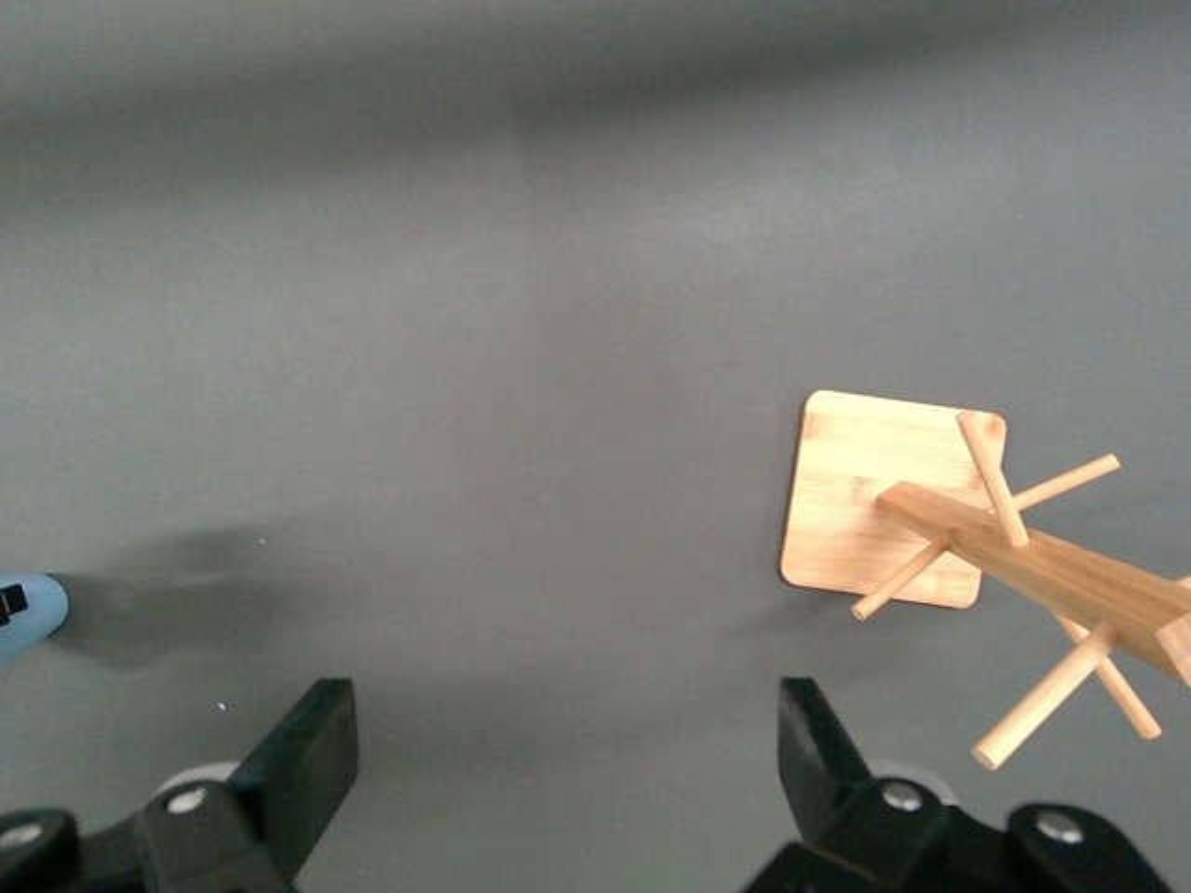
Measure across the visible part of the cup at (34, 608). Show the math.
Physical size ~ 6.0 cm
Opposite edges: (34, 573), (34, 644)
Size in the image = 644 - 573 = 71 px
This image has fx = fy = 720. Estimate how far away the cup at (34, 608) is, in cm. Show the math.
Depth = focal length * physical size / size in the image = 720 * 6.0 / 71 = 60.8 cm
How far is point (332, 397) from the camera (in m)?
0.61
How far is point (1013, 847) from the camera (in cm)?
9.8
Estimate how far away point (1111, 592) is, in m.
0.29
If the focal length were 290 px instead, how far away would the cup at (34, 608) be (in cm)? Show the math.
Depth = focal length * physical size / size in the image = 290 * 6.0 / 71 = 24.5 cm
